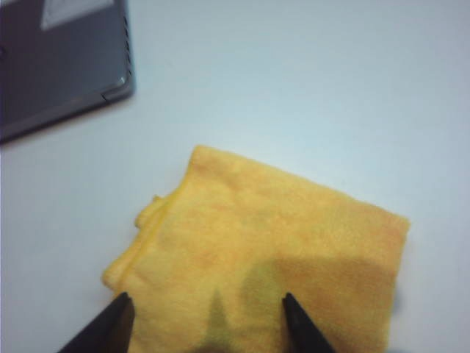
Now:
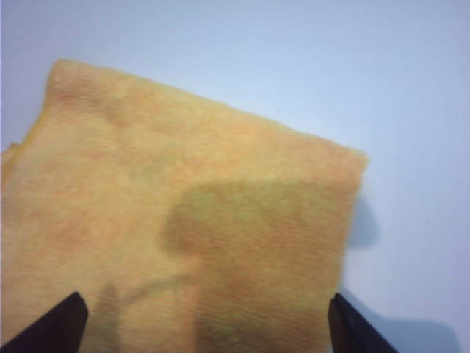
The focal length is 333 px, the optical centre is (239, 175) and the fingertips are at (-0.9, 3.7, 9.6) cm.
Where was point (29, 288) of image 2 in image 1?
[178, 291]
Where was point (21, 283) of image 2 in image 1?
[174, 288]
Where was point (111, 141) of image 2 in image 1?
[230, 199]
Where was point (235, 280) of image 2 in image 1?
[319, 297]
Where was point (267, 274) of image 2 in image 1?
[340, 296]
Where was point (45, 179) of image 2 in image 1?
[188, 221]
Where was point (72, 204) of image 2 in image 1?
[206, 238]
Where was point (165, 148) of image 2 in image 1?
[266, 206]
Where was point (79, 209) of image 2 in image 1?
[211, 242]
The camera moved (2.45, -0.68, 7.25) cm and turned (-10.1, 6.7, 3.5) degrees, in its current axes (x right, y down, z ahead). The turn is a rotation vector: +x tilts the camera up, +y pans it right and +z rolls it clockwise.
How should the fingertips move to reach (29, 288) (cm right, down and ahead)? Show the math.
Same point in image 1: (178, 291)
Lens distortion: small
Without the rotation = (178, 291) rotated by (10.1, -6.7, -3.5) degrees = (146, 235)
Disparity in x = 146 - 29 = 117 px
Pixels from centre = 146 - 239 = -93 px
Depth = (focal length * move right - pixels from centre * move ahead) / disparity = (333 * 2.45 - (-93) * 7.25) / 117 = (815.85 - (-674.25)) / 117 = 1490.1 / 117 = 12.7 cm
Right of the camera = (x - centre x) * depth / focal length = (29 - 239) * 12.7 / 333 = -8.0 cm
Down from the camera = (y - centre y) * depth / focal length = (288 - 175) * 12.7 / 333 = 4.3 cm
From the fingertips = (right, down, depth) - fingertips = (-8.0, 4.3, 12.7) - (-0.9, 3.7, 9.6) = (-7.1, 0.6, 3.1) cm
Between the fingers? no
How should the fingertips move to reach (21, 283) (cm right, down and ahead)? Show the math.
Same point in image 1: (174, 288)
Lens distortion: small
Without the rotation = (174, 288) rotated by (10.1, -6.7, -3.5) degrees = (141, 233)
Disparity in x = 141 - 21 = 120 px
Pixels from centre = 141 - 239 = -98 px
Depth = (focal length * move right - pixels from centre * move ahead) / disparity = (333 * 2.45 - (-98) * 7.25) / 120 = (815.85 - (-710.5)) / 120 = 1526.35 / 120 = 12.7 cm
Right of the camera = (x - centre x) * depth / focal length = (21 - 239) * 12.7 / 333 = -8.3 cm
Down from the camera = (y - centre y) * depth / focal length = (283 - 175) * 12.7 / 333 = 4.1 cm
From the fingertips = (right, down, depth) - fingertips = (-8.3, 4.1, 12.7) - (-0.9, 3.7, 9.6) = (-7.4, 0.4, 3.1) cm
Between the fingers? no
